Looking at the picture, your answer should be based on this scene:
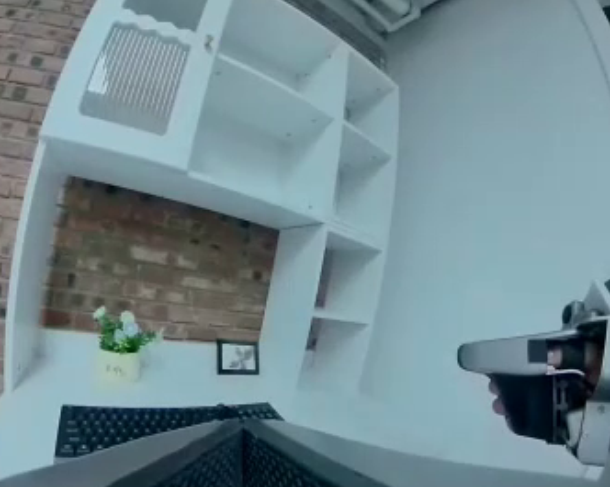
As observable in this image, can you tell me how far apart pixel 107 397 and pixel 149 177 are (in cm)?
51.8

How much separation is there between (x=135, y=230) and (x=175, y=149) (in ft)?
1.183

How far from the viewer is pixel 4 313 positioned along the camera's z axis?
469 mm

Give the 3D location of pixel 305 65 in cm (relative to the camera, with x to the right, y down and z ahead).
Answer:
(2.7, -67.2, 99.0)

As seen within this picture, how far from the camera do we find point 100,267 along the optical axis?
66.3 cm

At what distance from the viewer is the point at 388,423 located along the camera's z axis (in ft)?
2.279

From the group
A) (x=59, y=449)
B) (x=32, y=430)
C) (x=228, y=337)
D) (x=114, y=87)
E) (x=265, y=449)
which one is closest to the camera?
(x=265, y=449)

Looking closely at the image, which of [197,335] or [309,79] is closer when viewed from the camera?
[197,335]

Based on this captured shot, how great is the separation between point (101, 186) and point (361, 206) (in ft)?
2.916

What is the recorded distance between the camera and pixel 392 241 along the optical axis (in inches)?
52.86

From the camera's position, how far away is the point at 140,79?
48.5 cm

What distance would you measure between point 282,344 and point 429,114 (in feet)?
4.164

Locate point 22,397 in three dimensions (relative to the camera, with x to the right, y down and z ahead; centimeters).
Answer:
(-52.2, 28.5, 30.0)

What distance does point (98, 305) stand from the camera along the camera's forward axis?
65.1 cm

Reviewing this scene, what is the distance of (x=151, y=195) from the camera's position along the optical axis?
30.33 inches

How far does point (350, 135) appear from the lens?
907 millimetres

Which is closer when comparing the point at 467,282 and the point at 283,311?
the point at 283,311

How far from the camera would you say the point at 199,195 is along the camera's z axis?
2.281 ft

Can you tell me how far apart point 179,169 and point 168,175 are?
0.175 feet

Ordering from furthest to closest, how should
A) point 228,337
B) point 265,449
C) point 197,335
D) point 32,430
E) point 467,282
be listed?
point 467,282 > point 228,337 > point 197,335 > point 32,430 > point 265,449

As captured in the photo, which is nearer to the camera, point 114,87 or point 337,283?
point 114,87

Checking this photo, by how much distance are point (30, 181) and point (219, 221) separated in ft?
1.966

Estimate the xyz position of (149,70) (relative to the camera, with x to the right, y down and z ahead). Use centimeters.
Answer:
(-31.0, -38.7, 49.7)
